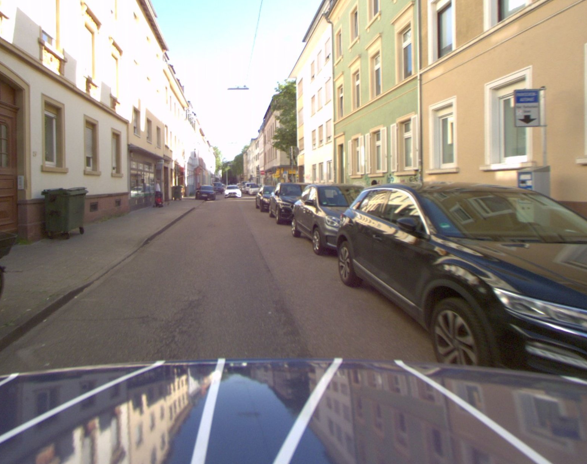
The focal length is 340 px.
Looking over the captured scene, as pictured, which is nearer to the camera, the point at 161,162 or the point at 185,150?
the point at 161,162

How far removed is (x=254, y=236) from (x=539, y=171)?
6.90 metres

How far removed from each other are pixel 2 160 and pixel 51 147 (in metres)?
2.07

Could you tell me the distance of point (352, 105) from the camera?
725 inches

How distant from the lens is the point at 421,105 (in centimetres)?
1215

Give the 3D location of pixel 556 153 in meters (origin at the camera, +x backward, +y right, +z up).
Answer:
(-7.86, 5.01, 1.61)

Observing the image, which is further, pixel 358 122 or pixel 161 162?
pixel 161 162

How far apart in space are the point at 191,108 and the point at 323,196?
37807 mm

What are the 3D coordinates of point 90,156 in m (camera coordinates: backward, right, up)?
(-11.54, -7.66, 2.76)

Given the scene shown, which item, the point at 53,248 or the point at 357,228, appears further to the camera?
the point at 53,248

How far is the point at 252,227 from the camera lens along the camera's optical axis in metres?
13.0

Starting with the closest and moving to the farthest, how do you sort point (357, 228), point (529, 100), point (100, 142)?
point (357, 228)
point (529, 100)
point (100, 142)

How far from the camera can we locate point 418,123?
1228cm

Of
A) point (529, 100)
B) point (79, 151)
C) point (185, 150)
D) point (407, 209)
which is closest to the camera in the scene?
point (407, 209)

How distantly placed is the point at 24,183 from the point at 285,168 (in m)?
38.6

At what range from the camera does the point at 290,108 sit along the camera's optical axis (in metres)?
35.3

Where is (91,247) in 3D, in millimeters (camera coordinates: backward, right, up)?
(-8186, -5221, -452)

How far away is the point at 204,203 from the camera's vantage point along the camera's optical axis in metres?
27.2

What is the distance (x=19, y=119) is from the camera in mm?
6943

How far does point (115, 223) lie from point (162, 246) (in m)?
4.86

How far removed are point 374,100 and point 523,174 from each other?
351 inches

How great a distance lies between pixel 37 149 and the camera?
7729 mm

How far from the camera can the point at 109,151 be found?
1305 centimetres
